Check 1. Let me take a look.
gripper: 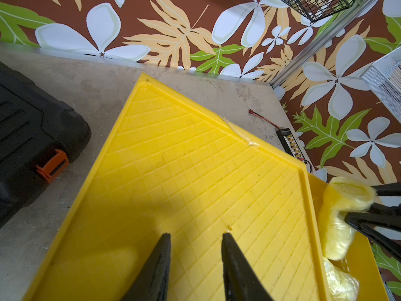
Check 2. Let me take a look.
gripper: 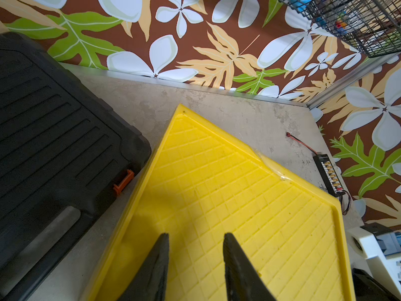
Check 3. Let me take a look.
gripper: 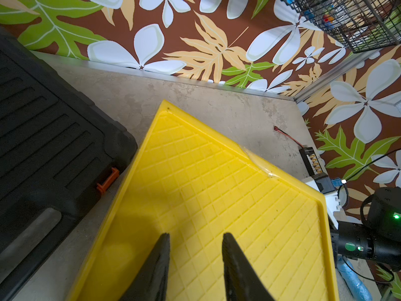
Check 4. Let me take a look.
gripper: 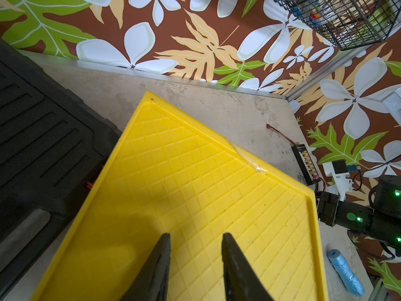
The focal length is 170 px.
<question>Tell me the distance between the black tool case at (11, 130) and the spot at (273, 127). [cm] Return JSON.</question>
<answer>{"answer_cm": 65.3}</answer>
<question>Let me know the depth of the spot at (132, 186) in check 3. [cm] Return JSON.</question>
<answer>{"answer_cm": 11.2}</answer>
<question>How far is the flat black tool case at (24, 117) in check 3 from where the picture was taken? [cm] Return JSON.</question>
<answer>{"answer_cm": 19.9}</answer>
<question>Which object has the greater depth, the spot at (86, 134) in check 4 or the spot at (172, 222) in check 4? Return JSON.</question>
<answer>{"answer": "spot at (86, 134) in check 4"}</answer>
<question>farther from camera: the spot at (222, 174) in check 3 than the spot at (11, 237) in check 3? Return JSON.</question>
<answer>{"answer": false}</answer>
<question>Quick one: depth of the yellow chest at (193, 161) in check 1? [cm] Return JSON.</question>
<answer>{"answer_cm": 12.8}</answer>
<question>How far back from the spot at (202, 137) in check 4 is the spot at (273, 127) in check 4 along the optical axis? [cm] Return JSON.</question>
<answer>{"answer_cm": 46.8}</answer>
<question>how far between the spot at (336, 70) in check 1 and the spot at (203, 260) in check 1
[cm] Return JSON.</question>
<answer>{"answer_cm": 80.9}</answer>
